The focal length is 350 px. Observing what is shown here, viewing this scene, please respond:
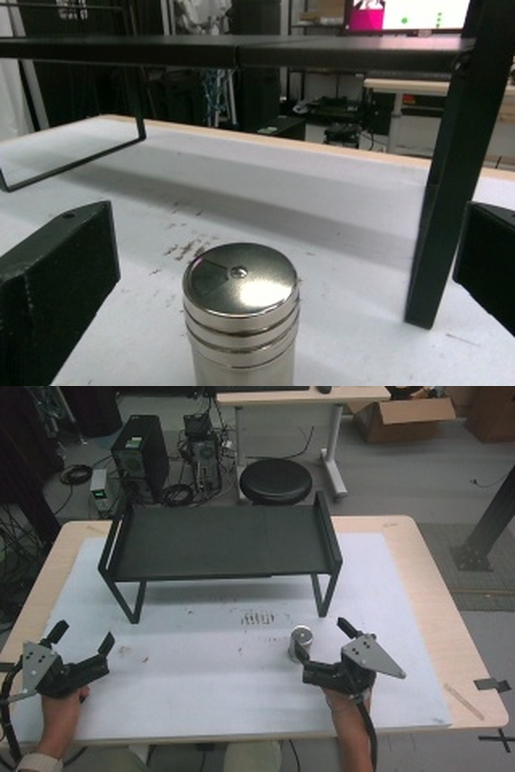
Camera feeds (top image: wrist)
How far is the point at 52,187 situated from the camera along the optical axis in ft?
1.229

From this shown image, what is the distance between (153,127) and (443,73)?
0.506 metres

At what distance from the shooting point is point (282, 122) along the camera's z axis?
1885 mm

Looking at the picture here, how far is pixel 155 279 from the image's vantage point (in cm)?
24.0

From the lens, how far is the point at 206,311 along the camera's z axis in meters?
0.107

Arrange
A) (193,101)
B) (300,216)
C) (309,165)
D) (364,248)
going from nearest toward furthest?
(364,248) < (300,216) < (309,165) < (193,101)

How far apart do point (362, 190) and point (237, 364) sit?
283 mm

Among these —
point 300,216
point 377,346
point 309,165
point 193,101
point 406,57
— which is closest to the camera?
point 406,57

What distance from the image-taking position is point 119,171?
41.5 cm

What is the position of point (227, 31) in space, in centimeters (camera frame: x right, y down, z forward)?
(-21.2, -114.8, 246.7)

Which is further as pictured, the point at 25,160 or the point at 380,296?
the point at 25,160

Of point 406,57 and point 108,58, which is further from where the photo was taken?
point 108,58

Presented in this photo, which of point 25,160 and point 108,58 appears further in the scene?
point 25,160

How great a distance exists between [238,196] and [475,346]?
0.227 m

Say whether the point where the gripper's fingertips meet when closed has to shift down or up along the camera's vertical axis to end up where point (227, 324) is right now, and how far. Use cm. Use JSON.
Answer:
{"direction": "down", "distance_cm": 3.2}

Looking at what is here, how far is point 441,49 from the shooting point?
0.154 meters

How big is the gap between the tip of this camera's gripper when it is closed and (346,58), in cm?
9.8

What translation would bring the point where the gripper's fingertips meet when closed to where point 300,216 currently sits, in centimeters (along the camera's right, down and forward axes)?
(3.1, 1.3, 20.4)

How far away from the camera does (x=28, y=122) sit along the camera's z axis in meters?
1.731

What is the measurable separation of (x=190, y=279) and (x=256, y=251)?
0.027m

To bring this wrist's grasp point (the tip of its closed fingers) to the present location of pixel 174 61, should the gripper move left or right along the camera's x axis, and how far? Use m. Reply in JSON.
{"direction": "left", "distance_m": 0.057}

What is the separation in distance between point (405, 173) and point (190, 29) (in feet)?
8.105

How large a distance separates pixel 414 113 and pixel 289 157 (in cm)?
145.7

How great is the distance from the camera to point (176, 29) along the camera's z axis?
2501mm

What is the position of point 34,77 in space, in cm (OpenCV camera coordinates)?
(-112.4, -58.0, 172.8)

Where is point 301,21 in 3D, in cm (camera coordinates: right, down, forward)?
(37.5, -145.5, 295.9)

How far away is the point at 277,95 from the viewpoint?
261.5 cm
